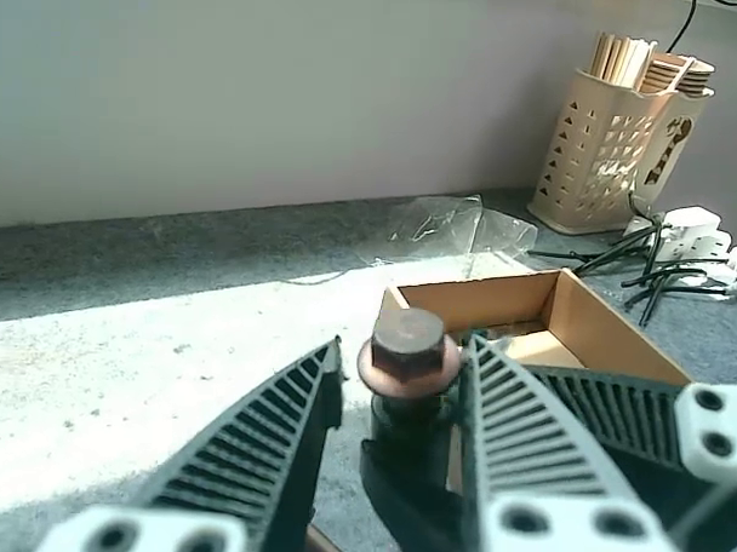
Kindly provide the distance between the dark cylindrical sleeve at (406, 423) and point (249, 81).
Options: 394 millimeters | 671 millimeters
394 millimeters
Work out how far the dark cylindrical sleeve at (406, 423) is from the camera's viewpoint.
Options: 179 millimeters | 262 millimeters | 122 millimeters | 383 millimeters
122 millimeters
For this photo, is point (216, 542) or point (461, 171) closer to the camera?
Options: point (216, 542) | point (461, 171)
point (216, 542)
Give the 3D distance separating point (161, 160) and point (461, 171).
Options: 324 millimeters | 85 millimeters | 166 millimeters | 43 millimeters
324 millimeters
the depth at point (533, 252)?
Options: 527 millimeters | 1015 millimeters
527 millimeters
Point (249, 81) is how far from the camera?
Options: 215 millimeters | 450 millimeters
450 millimeters
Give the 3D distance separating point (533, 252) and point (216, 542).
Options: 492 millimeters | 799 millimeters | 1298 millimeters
492 millimeters
